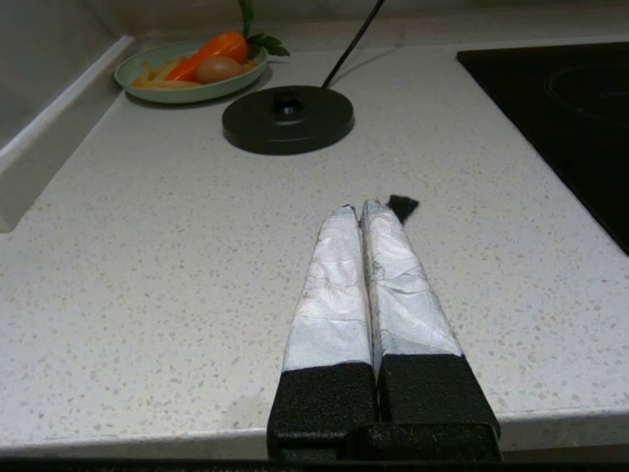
Operator: Is the gap between the camera and the green plate near (159, 95) smaller than 110 cm? Yes or no?
Robot: yes
Operator: The surface at (113, 257) from the green plate near (159, 95), distance in centimeters? Round it.
Robot: about 25 cm
Operator: From the camera's point of view, is the surface at (94, 380) or the surface at (113, 257) farther away?
Robot: the surface at (113, 257)
Operator: Looking from the camera, how much further away is the white speckled counter near (129, 261) than the surface at (43, 368) in centimeters? Round it.
Robot: about 6 cm
Operator: Depth reading at the surface at (86, 105) in centimeters? Round it.
Robot: about 45 cm
Operator: Measure the straight-line distance from the surface at (401, 114) to the white speckled counter near (129, 261). (in centimeters) Round it.
Robot: about 31 cm
Operator: Find the real distance, not the image one, between the surface at (43, 368) and the surface at (94, 380). (in centimeters) Round it.
Robot: about 3 cm
Operator: How far off is the surface at (50, 151) from the surface at (86, 105) in centimeters? Round it.
Robot: about 9 cm
